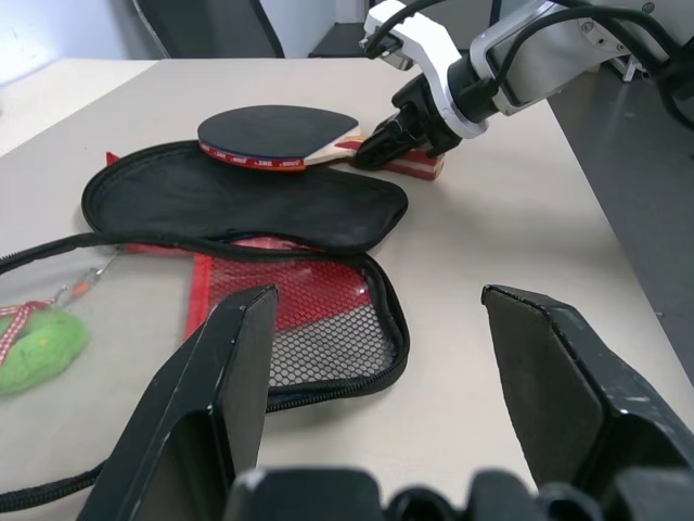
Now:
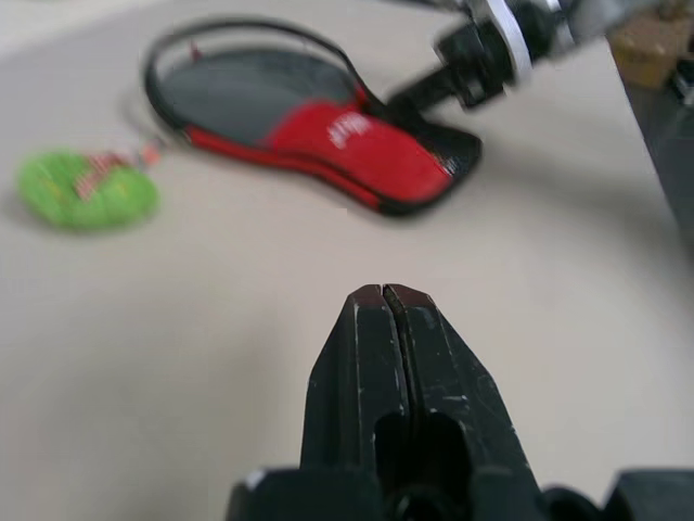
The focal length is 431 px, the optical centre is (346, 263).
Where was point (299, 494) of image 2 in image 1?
on the gripper
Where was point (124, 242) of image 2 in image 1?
[49, 398]
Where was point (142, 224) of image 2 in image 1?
[69, 371]
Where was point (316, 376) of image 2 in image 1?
on the gripper
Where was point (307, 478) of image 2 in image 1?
on the gripper
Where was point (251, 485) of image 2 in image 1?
on the gripper
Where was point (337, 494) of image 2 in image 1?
on the gripper
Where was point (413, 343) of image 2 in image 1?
on the gripper
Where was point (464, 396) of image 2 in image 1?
on the gripper
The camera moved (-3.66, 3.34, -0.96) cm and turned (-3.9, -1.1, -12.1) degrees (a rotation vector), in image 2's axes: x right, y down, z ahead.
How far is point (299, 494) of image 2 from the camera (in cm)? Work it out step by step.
Same point in image 1: it moves with the camera, so can't triangulate
Depth by eye ≈ 4.9 cm
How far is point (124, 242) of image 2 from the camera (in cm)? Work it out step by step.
Same point in image 1: (49, 398)
Lens distortion: small
With the camera's turn undone = (49, 398) rotated by (3.9, 1.1, 12.1) degrees = (47, 303)
Parallax in x = 47 - 124 = -77 px
Pixels from centre = 47 - 346 = -299 px
Depth = (focal length × move right - pixels from centre × move ahead) / parallax = (431 × (-3.66) - (-299) × (-0.96)) / (-77) = (-1577.46 - 287.04) / (-77) = -1864.5 / (-77) = 24.2 cm
